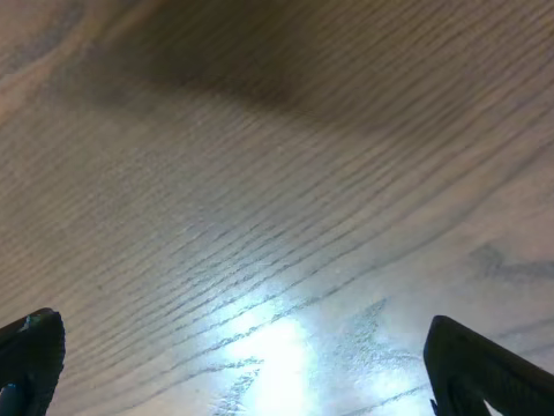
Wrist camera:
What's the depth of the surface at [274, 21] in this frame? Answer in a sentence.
That's 6.7 inches.
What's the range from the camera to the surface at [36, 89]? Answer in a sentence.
I'd say 6.8 inches.
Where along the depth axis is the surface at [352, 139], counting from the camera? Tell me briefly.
Depth: 7.2 inches.
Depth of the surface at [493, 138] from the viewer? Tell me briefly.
7.2 inches or so.
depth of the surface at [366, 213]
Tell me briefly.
Roughly 7.4 inches from the viewpoint.
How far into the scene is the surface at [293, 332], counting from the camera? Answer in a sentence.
It's about 7.9 inches away.
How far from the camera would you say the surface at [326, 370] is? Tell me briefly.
Roughly 8.1 inches.
